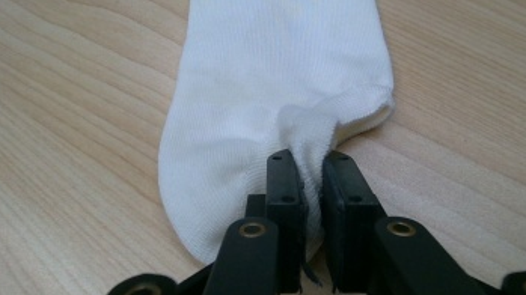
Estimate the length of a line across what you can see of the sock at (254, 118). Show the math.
Actual size ≈ 7.8 cm
Edges: (168, 118), (385, 118)
Size in pixels = 385 - 168 = 217 px
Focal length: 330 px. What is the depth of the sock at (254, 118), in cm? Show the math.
Distance from the camera = focal length × actual size / size in pixels = 330 × 7.8 / 217 = 11.9 cm
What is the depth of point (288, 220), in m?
0.073
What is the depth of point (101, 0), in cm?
16.4
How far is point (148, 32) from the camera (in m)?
0.153
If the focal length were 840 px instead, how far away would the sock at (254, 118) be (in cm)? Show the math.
Distance from the camera = focal length × actual size / size in pixels = 840 × 7.8 / 217 = 30.2 cm
